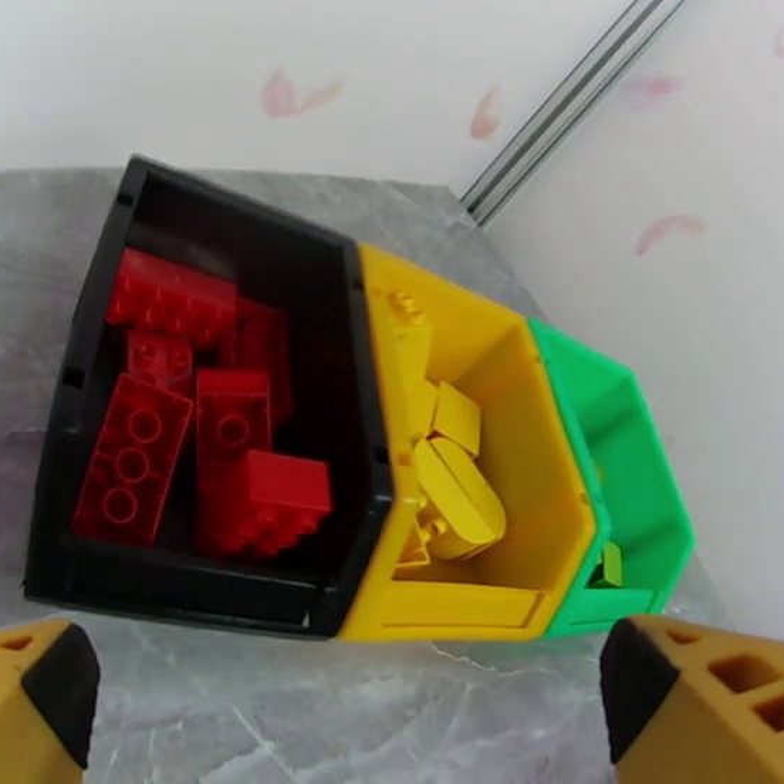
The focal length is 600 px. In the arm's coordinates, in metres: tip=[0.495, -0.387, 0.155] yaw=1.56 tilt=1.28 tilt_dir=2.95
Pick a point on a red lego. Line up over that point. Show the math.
Red lego: at (122, 494)
Where the gripper would land: (150, 724)
Offset right in the picture ≈ -0.030 m
Offset up in the picture ≈ 0.080 m
Picture right, in the arm's axes = (cos(yaw), sin(yaw)) = (cos(1.56), sin(1.56)) = (0.011, 1.000)
Picture up, in the arm's axes = (-sin(yaw), cos(yaw)) = (-1.000, 0.011)
Move = offset right × picture right + offset up × picture up = -0.030 × (0.011, 1.000) + 0.080 × (-1.000, 0.011) = (-0.080, -0.029) m
Target = tip + move = (0.495, -0.387) + (-0.080, -0.029) = (0.415, -0.416) m
Length of the move = √((-0.080)² + (-0.029)²) = 0.085 m
Lined up before the move (within 0.02 m)? 0.085 ≥ 0.02, so no
